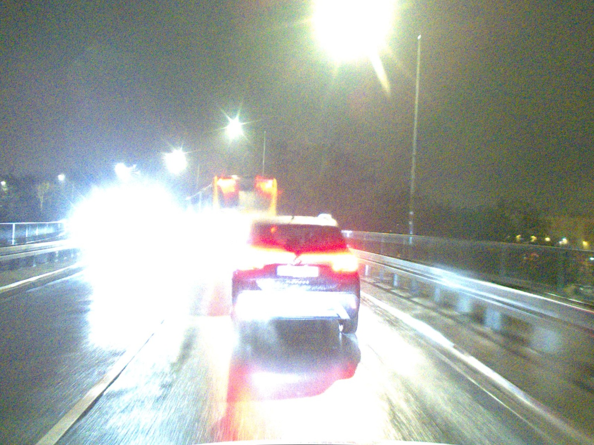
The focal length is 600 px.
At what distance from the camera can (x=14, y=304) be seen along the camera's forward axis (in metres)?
10.8

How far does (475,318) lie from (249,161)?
162 ft

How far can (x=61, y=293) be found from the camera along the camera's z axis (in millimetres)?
12225

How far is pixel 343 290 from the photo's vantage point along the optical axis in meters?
7.02

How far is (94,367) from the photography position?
20.5 feet

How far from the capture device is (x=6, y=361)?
261 inches

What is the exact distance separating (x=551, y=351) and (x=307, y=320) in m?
2.70

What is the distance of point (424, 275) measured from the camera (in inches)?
416

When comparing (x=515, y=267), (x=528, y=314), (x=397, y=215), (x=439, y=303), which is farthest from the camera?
(x=397, y=215)

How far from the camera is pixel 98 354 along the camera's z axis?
6853mm

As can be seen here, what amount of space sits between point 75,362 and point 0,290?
7.03 meters

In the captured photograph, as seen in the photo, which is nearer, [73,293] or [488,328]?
[488,328]

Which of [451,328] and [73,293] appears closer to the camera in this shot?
[451,328]

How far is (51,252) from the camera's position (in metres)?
18.4

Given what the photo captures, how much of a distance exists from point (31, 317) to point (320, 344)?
4.90 metres

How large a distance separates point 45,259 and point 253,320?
13.6 metres

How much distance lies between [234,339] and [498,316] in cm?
348

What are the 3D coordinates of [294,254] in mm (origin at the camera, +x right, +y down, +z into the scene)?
(-31, 362, 7038)

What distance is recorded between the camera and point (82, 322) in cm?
886

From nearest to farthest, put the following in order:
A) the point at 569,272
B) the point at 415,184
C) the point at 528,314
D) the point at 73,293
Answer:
the point at 528,314
the point at 569,272
the point at 73,293
the point at 415,184

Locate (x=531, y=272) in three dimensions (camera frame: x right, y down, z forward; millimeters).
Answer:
(5018, 1010, 12776)

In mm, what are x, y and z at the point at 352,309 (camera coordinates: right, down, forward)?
(643, 969, 7014)

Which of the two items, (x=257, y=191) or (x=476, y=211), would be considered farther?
(x=476, y=211)
